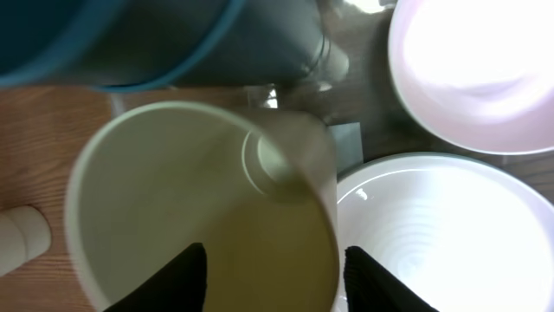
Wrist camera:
the spot at pixel (205, 55) camera depth - 8 centimetres.
sensor-to-spot at pixel (486, 293) distance - 20 centimetres.
depth of the spot at pixel (473, 186) - 18 centimetres.
the spot at pixel (357, 133) z distance from camera - 23 centimetres.
straight-line distance the spot at pixel (521, 13) to the spot at pixel (473, 186) - 11 centimetres.
